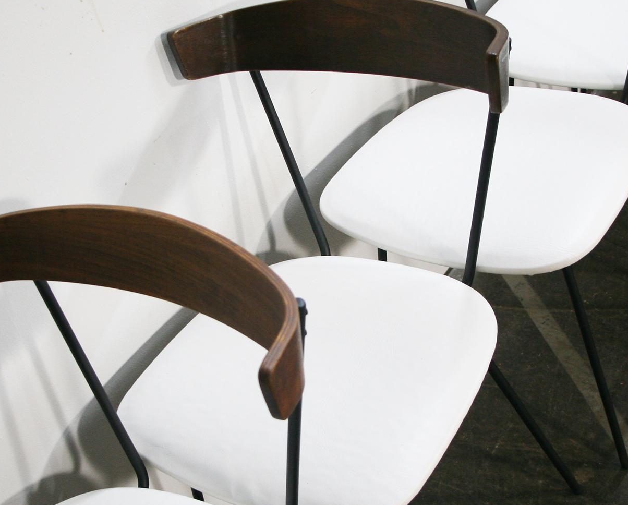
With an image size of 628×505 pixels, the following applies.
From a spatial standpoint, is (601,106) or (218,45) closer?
(218,45)

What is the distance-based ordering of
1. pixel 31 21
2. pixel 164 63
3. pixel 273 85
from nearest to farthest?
pixel 31 21 < pixel 164 63 < pixel 273 85

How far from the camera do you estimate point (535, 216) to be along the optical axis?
1248 millimetres

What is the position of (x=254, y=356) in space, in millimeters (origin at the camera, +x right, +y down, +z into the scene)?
(-77, 137, 1162)

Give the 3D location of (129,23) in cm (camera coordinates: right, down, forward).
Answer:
(-23, -28, 111)

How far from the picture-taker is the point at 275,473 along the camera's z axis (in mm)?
1010

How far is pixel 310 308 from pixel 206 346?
0.15 metres

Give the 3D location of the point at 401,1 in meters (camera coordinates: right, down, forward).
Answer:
(0.11, -0.32, 1.15)

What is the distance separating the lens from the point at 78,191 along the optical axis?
1.11m

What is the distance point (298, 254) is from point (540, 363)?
0.55 metres

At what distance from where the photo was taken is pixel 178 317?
51.7 inches

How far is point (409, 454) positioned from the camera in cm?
98

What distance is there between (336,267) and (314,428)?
31 cm

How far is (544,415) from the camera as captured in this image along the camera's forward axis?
163 centimetres

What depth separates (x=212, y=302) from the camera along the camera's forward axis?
89 centimetres

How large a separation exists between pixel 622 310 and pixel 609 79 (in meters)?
0.51

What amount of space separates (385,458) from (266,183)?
586 millimetres

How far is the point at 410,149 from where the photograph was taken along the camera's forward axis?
144cm

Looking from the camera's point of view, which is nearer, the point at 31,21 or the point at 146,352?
the point at 31,21

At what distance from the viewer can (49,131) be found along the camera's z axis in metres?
1.05

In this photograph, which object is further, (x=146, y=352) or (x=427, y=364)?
(x=146, y=352)

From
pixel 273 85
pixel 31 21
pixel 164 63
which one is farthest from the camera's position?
pixel 273 85

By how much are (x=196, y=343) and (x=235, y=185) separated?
11.1 inches
